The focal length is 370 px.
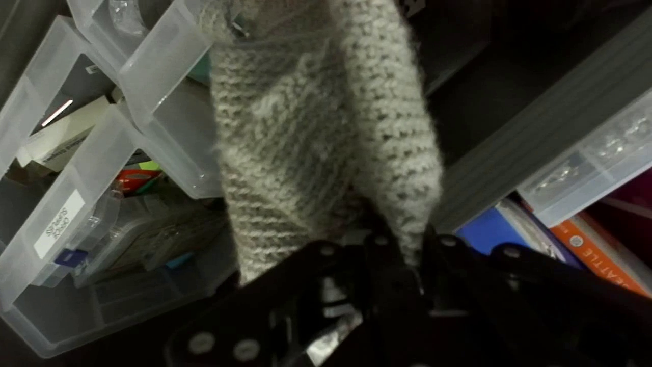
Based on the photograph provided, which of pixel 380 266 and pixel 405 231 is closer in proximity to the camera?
pixel 380 266

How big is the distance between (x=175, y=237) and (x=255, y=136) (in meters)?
0.387

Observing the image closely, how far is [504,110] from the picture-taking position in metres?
0.473

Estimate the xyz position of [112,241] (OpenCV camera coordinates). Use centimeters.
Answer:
(-23.5, 6.4, 41.1)

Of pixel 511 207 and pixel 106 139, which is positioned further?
pixel 106 139

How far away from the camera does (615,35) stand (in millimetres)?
147

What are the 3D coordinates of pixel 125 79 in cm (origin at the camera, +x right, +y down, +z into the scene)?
(-16.1, -8.3, 29.9)

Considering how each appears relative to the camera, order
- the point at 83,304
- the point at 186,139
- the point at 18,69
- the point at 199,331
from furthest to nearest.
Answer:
the point at 83,304
the point at 18,69
the point at 186,139
the point at 199,331

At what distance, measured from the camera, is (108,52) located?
0.331 metres

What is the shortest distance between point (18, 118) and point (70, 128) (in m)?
0.066

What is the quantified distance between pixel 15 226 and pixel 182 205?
7.56 inches

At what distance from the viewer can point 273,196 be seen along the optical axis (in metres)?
0.153

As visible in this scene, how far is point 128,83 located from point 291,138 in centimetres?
21.5

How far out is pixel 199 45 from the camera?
0.889 feet

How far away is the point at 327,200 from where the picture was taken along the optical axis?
5.96 inches

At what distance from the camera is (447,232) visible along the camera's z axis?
0.575 feet

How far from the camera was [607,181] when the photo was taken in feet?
0.539

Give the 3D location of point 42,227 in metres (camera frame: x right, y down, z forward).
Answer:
(-0.277, 0.043, 0.365)

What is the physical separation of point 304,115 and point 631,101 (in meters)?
0.126

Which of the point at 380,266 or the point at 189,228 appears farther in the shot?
the point at 189,228

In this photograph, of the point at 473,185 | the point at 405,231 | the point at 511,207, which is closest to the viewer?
the point at 405,231

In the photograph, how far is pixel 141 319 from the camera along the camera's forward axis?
0.507 m

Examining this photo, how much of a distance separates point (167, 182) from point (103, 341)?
20.9 cm
